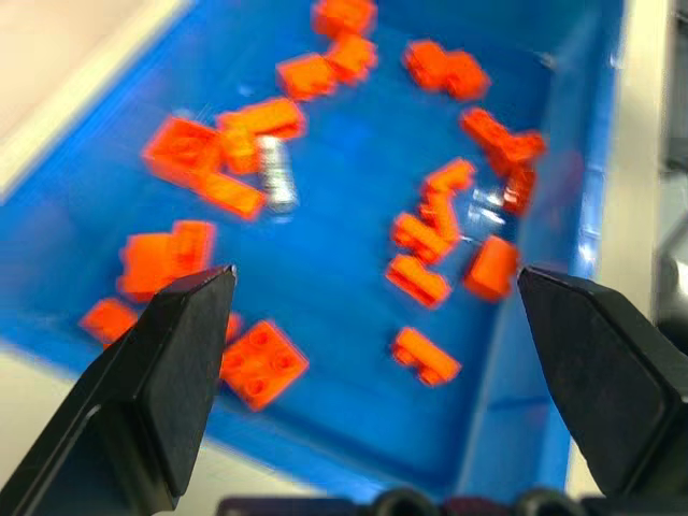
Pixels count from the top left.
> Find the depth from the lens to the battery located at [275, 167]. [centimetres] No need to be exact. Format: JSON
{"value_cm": 23}
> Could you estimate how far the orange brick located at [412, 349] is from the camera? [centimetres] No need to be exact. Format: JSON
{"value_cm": 20}
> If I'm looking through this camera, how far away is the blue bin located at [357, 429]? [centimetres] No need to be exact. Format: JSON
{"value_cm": 19}
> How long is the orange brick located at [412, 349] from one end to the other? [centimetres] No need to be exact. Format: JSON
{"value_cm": 3}
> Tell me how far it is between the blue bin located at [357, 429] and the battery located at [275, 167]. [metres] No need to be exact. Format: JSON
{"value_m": 0.14}
